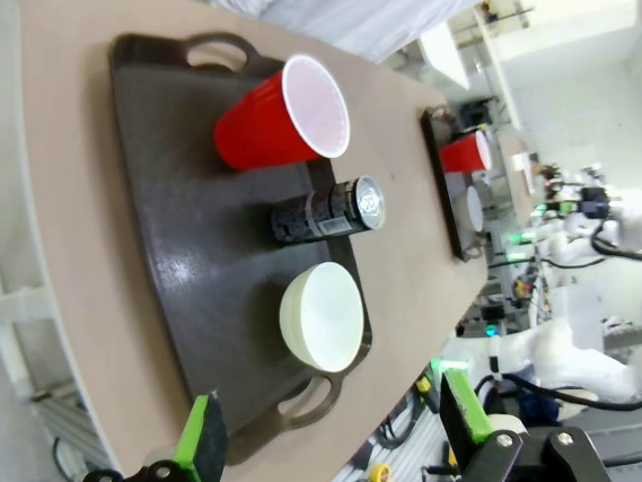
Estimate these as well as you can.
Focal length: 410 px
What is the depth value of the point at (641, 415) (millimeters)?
2764
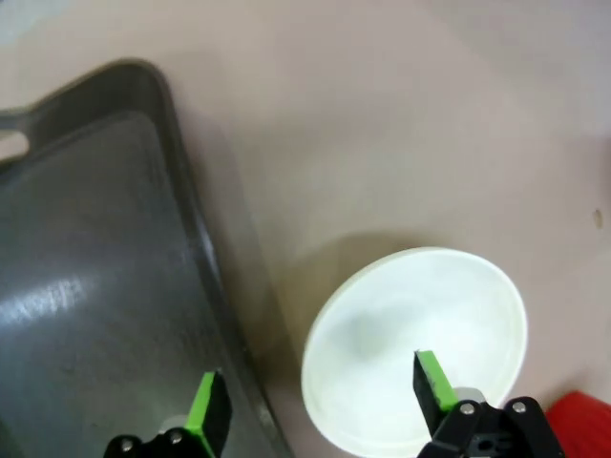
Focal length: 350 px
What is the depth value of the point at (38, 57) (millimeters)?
155
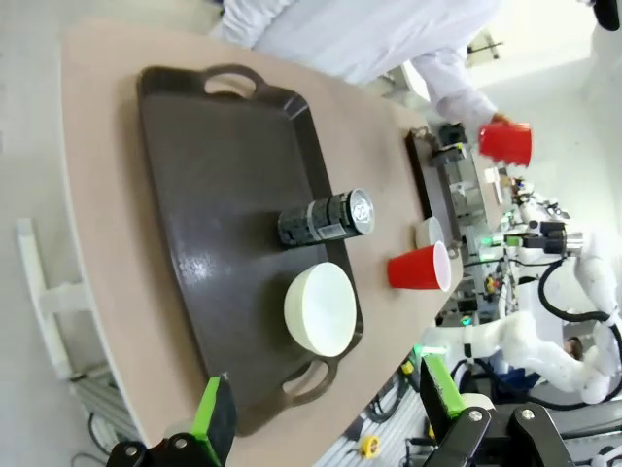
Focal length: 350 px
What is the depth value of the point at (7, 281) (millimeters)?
751
